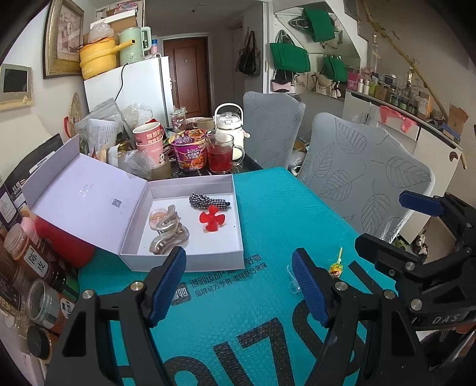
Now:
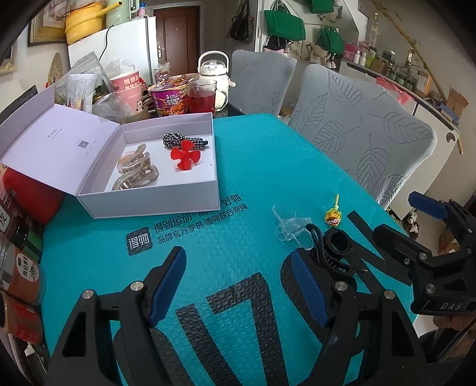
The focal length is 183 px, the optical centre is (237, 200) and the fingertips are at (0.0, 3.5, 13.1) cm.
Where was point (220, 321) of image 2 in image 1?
[247, 353]
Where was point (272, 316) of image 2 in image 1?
[286, 348]
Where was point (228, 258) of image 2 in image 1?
[252, 307]
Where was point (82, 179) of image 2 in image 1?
[121, 238]
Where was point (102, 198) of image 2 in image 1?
[144, 259]
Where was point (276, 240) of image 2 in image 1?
[289, 293]
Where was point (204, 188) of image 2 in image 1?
[231, 250]
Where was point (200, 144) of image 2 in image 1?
[224, 206]
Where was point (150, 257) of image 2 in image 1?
[190, 307]
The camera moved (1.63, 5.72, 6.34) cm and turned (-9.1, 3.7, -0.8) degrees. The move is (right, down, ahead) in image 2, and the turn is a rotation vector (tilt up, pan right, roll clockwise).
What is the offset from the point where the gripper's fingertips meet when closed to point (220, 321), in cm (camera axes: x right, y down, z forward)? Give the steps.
Same point in image 1: (247, 353)
Lens distortion: too large to triangulate
Depth ~ 16.5 cm
Right of the camera ~ -1.8 cm
Down from the camera ~ 12.9 cm
Offset = (right, down, depth) - fingertips = (-1.8, 12.9, 16.5) - (0.0, 3.5, 13.1) = (-1.8, 9.4, 3.4) cm
Between the fingers? no
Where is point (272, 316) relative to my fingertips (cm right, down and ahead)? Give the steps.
Same point in image 1: (286, 348)
Lens distortion: too large to triangulate
Depth ~ 16.9 cm
Right of the camera ~ 3.9 cm
Down from the camera ~ 12.7 cm
Offset = (right, down, depth) - fingertips = (3.9, 12.7, 16.9) - (0.0, 3.5, 13.1) = (3.9, 9.2, 3.8) cm
Between the fingers? no
